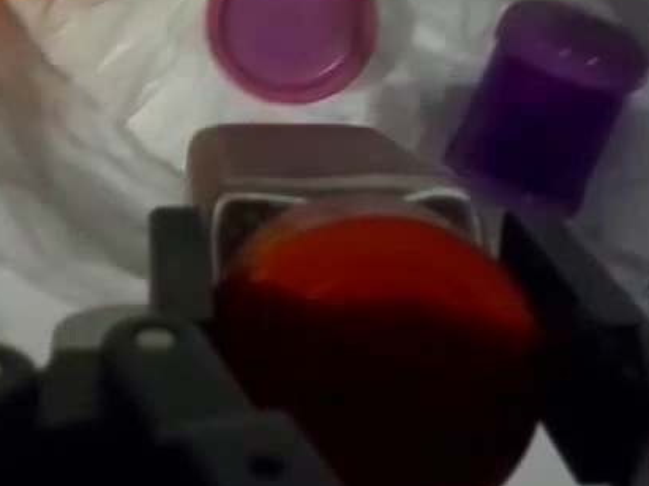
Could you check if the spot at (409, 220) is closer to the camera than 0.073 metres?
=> No.
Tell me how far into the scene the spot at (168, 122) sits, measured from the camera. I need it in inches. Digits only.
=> 16.2
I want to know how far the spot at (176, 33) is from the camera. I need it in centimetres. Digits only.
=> 39.3
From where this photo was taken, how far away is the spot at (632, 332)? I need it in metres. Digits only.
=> 0.137
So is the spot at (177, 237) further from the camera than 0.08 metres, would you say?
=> Yes.
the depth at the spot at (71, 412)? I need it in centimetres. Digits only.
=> 11.9
